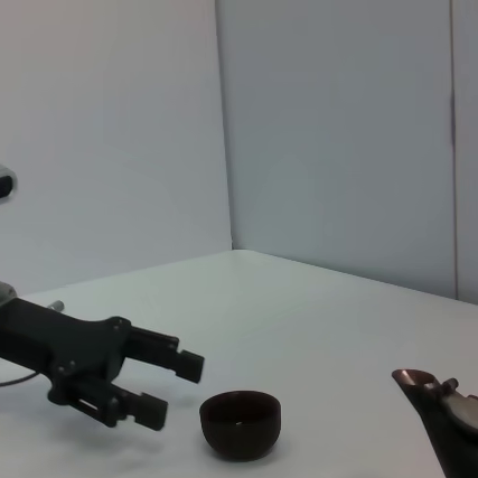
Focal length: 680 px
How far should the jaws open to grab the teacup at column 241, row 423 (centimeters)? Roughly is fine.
5 centimeters
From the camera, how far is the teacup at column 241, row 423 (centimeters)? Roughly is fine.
44 centimeters
